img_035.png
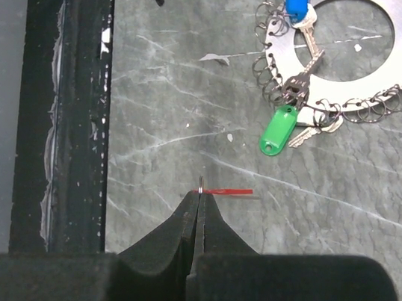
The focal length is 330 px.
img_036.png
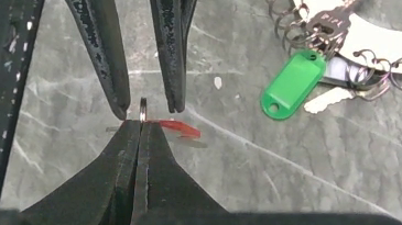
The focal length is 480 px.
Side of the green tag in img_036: right.
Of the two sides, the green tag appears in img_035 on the right.
